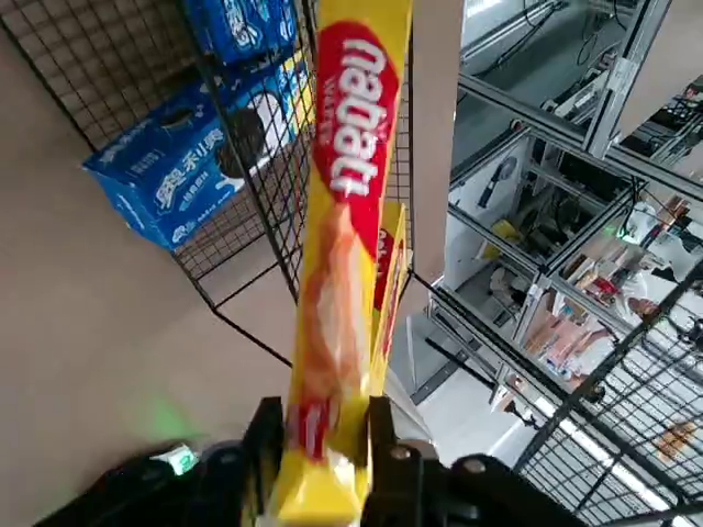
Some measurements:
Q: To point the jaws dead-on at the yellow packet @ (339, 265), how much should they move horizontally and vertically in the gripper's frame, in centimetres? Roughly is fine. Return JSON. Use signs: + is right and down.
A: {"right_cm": 0, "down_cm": -6}
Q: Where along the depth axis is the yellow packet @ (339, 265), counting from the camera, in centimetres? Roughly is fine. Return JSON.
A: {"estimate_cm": 13}
